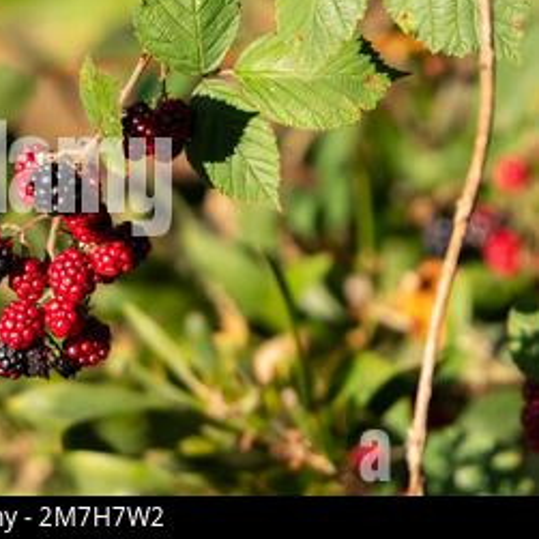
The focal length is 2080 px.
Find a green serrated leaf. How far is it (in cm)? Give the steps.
Pixel: (303, 84)
Edges: (205, 82), (387, 86)
Span in the image = √((387 − 205)² + (86 − 82)²) = 182 px
Actual span ≈ 4.2 cm
Distance from the camera = focal length × actual span ÷ span in the image = 2080 × 4.2 ÷ 182 = 48.0 cm
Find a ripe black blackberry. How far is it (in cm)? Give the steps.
Pixel: (61, 187)
Edges: (33, 179), (97, 200)
Span in the image = √((97 − 33)² + (200 − 179)²) = 67 px
Actual span ≈ 1.5 cm
Distance from the camera = focal length × actual span ÷ span in the image = 2080 × 1.5 ÷ 67 = 46.6 cm
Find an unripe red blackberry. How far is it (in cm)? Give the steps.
Pixel: (26, 170)
Edges: (22, 200), (33, 144)
Span in the image = √((33 − 22)² + (200 − 144)²) = 57 px
Actual span ≈ 1.3 cm
Distance from the camera = focal length × actual span ÷ span in the image = 2080 × 1.3 ÷ 57 = 47.4 cm
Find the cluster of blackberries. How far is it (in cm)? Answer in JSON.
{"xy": [69, 258], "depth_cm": 48.0}
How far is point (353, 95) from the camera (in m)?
0.475
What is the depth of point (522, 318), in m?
0.518
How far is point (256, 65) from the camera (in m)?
0.488
